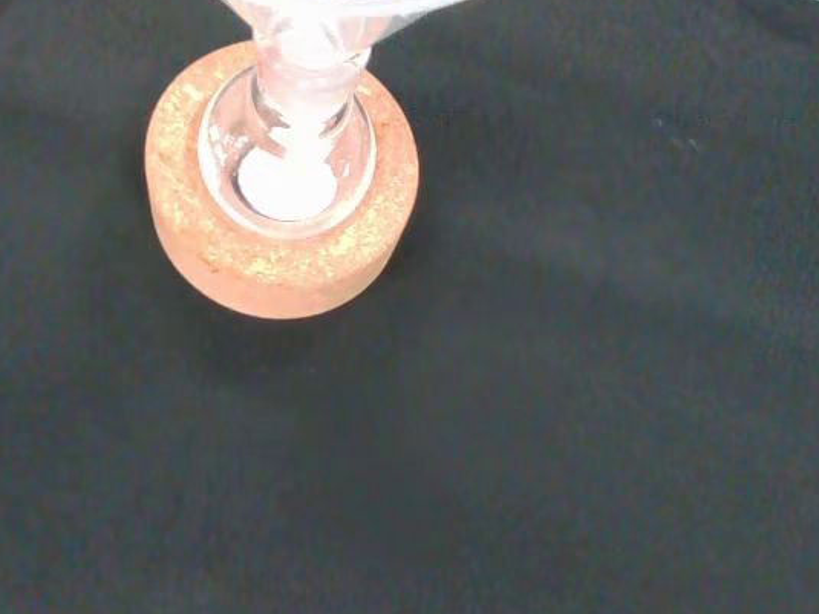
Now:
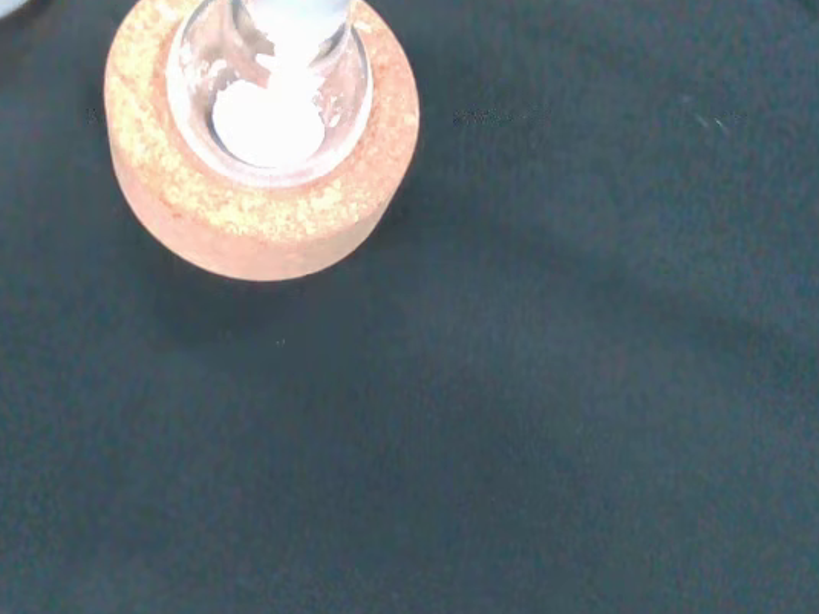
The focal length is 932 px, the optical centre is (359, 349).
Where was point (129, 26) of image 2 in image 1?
[162, 109]
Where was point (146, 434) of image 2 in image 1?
[199, 461]
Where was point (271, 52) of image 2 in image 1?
[286, 125]
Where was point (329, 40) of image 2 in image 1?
[336, 115]
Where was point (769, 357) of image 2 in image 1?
[750, 353]
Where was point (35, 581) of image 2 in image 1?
[115, 596]
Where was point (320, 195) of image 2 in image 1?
[336, 242]
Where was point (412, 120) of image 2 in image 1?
[412, 169]
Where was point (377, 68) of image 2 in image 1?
[378, 126]
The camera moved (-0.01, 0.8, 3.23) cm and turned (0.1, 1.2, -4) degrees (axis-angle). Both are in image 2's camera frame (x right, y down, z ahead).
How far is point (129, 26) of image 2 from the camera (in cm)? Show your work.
Match in image 1: (162, 109)
Lens distortion: small
Corrected for the turn = (162, 109) rotated by (-0.1, -1.2, 4) degrees = (159, 96)
Disparity in y = 96 − 26 = 70 px
Pixels from centre = 96 − 349 = -253 px
Depth = (focal length × move down − pixels from centre × move ahead) / disparity = (932 × 0.8 − (-253) × 3.23) / 70 = (745.6 − (-817.19)) / 70 = 1562.79 / 70 = 22.3 cm
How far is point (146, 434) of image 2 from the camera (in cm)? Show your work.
Match in image 1: (199, 461)
Lens distortion: small
Corrected for the turn = (199, 461) rotated by (-0.1, -1.2, 4) degrees = (171, 451)
Disparity in x = 171 − 146 = 25 px
Pixels from centre = 171 − 359 = -188 px
Depth = (focal length × move right − pixels from centre × move ahead) / disparity = (932 × (-0.01) − (-188) × 3.23) / 25 = (-9.32 − (-607.24)) / 25 = 597.92 / 25 = 23.9 cm
